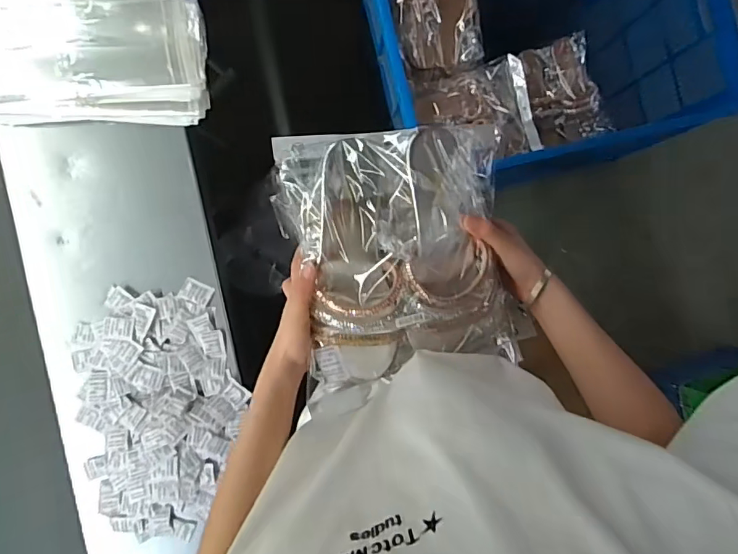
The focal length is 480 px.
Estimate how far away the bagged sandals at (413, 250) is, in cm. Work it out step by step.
Opposite edges: (314, 136), (350, 410)
Physical size ~ 29.4 cm
Size in pixels = sqrt((350 - 314)**2 + (410 - 136)**2) = 276 px
Depth = focal length * physical size / size in pixels = 480 * 29.4 / 276 = 51.1 cm
